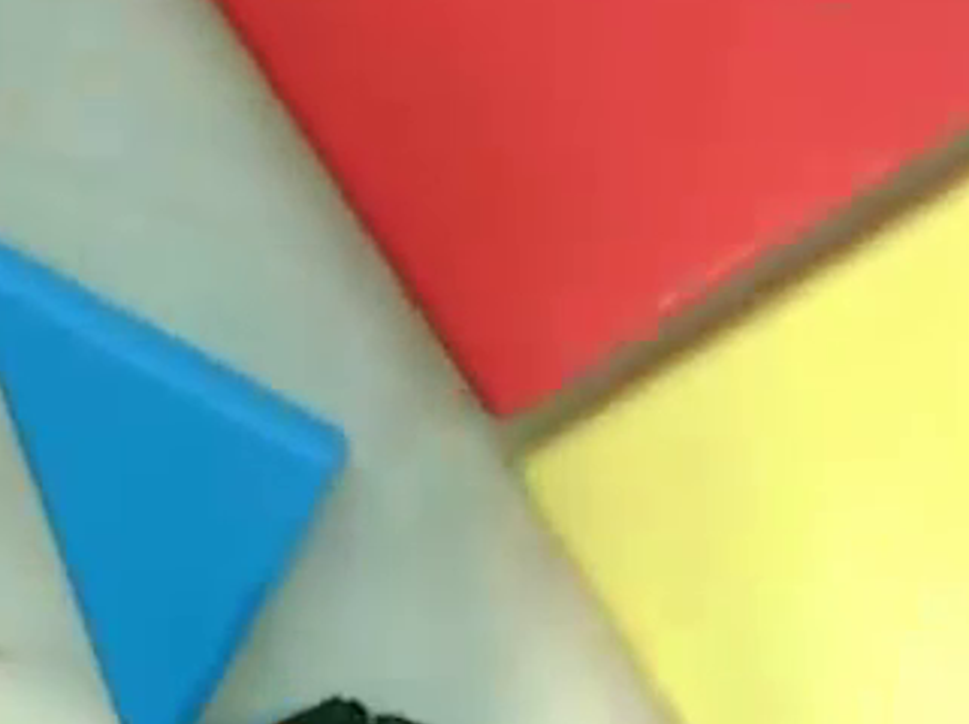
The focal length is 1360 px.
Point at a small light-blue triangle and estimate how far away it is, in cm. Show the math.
Pixel: (185, 478)
Opposite edges: (48, 515), (315, 419)
Size in the image = sqrt((315 - 48)^2 + (515 - 419)^2) = 284 px
Real size ≈ 2.2 cm
Depth = focal length * real size / size in the image = 1360 * 2.2 / 284 = 10.5 cm
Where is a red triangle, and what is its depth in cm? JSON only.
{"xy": [602, 19], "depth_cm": 9.7}
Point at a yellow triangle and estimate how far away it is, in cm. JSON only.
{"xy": [861, 529], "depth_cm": 10.4}
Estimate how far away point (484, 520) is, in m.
0.113
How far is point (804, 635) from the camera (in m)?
0.106
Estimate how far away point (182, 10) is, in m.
0.105
